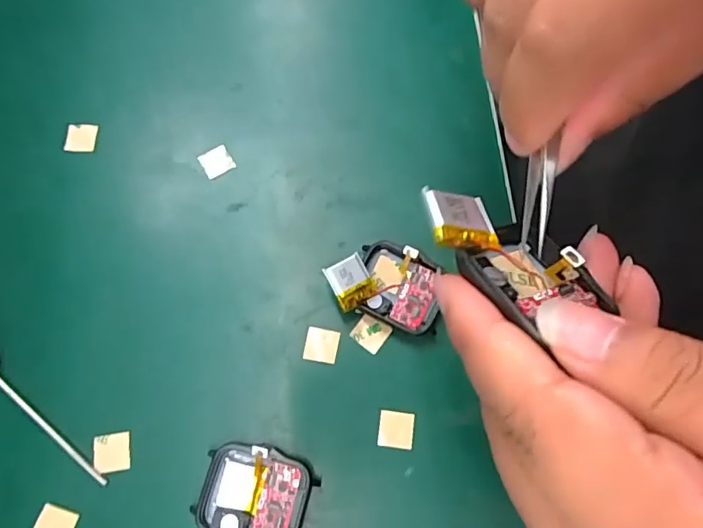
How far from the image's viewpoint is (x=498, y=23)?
136mm

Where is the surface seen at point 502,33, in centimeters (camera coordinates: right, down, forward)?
(4.0, -6.0, 13.5)

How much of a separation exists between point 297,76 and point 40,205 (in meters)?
0.152

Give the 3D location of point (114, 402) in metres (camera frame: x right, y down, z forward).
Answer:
(-0.107, 0.063, 0.233)

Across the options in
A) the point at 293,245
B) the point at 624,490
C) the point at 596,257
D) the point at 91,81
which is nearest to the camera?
the point at 624,490

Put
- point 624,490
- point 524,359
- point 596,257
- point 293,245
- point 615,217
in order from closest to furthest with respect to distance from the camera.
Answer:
point 624,490
point 524,359
point 596,257
point 615,217
point 293,245

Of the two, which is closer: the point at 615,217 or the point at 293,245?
the point at 615,217

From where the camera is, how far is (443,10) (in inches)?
12.36

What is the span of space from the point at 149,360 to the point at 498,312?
17.2cm

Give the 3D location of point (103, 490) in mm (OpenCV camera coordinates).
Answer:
(-106, 97, 222)

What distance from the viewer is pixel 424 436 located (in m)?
0.233

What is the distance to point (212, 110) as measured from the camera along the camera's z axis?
28.4cm

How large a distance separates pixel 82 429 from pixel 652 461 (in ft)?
0.728

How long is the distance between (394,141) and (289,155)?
5.9cm

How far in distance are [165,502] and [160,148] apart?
0.174m

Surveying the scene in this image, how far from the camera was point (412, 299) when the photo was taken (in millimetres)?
246

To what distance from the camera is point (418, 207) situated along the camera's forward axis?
269 millimetres

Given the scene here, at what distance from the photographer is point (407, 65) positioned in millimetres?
302

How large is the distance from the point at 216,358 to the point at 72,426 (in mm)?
68

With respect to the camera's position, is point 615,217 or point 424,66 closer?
point 615,217

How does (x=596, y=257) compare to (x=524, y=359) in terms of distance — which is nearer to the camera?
(x=524, y=359)

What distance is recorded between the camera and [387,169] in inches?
10.94

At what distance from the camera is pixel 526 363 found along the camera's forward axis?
121 mm
